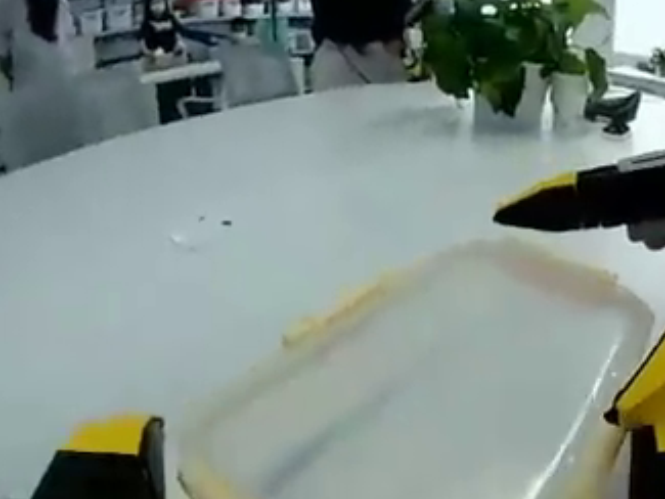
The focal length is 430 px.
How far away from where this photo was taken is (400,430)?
0.624ft

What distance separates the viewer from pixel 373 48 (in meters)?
1.417

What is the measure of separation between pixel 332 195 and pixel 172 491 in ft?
1.160

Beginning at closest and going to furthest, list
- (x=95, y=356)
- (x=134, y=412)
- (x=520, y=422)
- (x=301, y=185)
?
(x=520, y=422) → (x=134, y=412) → (x=95, y=356) → (x=301, y=185)

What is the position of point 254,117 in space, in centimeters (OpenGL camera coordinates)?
(-17.4, 27.7, -89.2)

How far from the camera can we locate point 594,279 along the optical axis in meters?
0.180

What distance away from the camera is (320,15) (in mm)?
1433

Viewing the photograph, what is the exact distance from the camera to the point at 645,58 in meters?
3.851

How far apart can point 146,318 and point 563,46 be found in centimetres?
74.8

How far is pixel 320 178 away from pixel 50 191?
0.432 m

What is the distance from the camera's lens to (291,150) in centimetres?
63.7

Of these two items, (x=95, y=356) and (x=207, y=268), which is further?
(x=207, y=268)

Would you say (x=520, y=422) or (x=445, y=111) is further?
(x=445, y=111)

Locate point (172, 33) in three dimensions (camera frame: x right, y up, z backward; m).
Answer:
(-1.715, 2.110, -3.808)

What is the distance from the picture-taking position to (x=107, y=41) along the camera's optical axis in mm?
4202

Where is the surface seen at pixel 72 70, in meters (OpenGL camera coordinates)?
(-1.342, 0.832, -1.742)

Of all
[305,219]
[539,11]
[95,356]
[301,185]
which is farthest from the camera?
[539,11]

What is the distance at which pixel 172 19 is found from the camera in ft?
12.593

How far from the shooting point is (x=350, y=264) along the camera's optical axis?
336 millimetres

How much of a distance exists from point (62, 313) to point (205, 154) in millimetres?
414

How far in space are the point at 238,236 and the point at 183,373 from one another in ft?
0.576

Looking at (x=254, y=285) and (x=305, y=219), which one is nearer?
(x=254, y=285)

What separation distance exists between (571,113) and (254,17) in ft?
15.482
